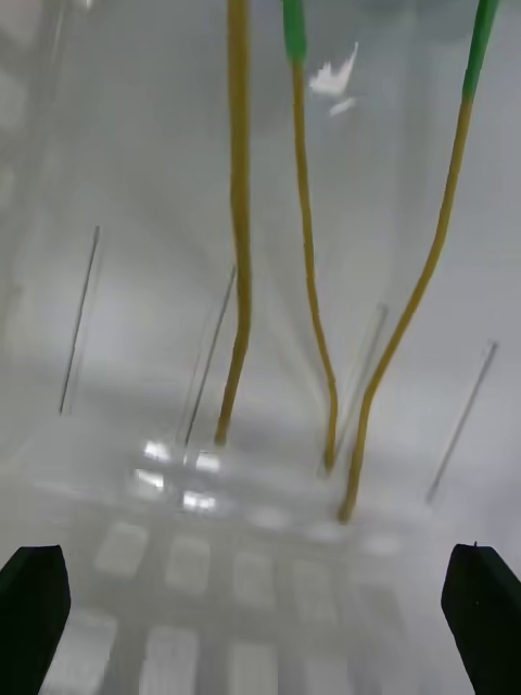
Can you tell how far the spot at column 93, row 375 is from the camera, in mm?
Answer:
165mm or so.
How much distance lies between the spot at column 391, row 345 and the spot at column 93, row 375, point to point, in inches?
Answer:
roughly 4.6in
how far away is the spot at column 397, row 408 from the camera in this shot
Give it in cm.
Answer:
17.2cm.
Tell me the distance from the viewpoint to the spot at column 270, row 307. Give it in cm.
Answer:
About 16.3cm from the camera.
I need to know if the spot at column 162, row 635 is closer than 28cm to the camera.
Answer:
yes
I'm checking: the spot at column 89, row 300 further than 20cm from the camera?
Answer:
no
